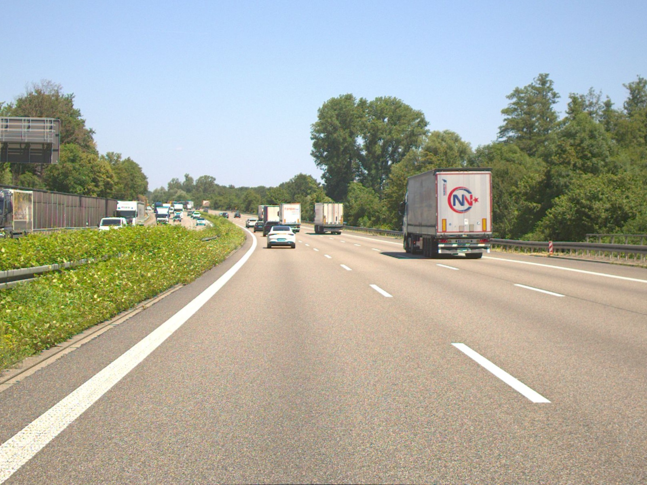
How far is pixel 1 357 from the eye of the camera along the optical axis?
13242 millimetres

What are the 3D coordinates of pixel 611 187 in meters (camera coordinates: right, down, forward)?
(15.97, -3.04, 76.83)

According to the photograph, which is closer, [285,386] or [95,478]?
[95,478]

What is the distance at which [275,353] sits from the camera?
16558 mm

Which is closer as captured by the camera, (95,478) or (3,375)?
(95,478)

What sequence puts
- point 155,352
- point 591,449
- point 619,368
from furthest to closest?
point 155,352, point 619,368, point 591,449

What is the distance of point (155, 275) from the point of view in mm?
28938

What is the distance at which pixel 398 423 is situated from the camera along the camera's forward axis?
10.7 m

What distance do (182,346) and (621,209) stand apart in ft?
202

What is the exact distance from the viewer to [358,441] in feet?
32.0

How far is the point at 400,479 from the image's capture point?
831 centimetres

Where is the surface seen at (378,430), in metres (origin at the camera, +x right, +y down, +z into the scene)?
(0.41, 1.39, 10.32)

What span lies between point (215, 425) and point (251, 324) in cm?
1026

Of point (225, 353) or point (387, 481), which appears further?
point (225, 353)

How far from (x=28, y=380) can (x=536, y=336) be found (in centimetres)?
789

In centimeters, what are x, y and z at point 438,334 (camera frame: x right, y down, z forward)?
(160, 127, 1937)

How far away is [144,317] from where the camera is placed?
22375mm

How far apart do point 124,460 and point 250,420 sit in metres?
1.92

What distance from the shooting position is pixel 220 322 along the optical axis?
21.7 m

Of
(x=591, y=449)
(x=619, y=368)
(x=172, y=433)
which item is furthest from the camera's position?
(x=619, y=368)

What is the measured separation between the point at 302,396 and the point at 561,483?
15.5 ft

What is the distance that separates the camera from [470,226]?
61.3 m

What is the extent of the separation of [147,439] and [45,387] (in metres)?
3.30
